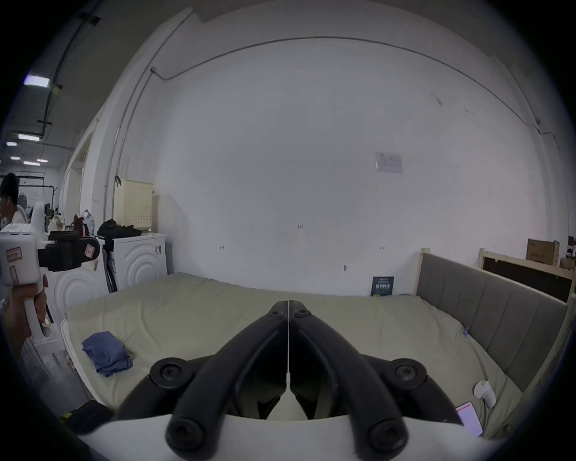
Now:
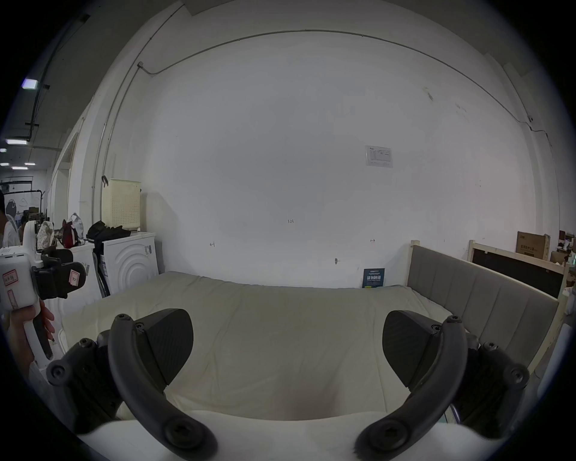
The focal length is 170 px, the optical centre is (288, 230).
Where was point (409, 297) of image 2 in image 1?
[418, 306]
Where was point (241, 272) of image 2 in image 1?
[249, 276]
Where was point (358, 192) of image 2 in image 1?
[368, 199]
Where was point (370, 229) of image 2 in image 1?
[380, 236]
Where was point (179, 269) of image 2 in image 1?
[188, 271]
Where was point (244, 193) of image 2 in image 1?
[255, 198]
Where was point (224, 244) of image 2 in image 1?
[234, 248]
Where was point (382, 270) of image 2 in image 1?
[392, 278]
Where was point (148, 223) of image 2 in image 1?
[160, 224]
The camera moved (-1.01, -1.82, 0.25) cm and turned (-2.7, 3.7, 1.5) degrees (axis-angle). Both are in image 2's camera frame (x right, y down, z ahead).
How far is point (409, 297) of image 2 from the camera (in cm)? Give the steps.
Same point in image 1: (418, 306)
Lens distortion: too large to triangulate
Estimated depth ≈ 83.3 cm
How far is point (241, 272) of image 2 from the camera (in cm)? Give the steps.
Same point in image 1: (249, 276)
Lens distortion: small
With the camera's turn undone = (249, 276) rotated by (2.7, -3.7, -1.5) degrees = (239, 269)
Parallax in y = 269 − 272 = -3 px, too small to triangulate
Estimated depth ≈ 129.4 cm
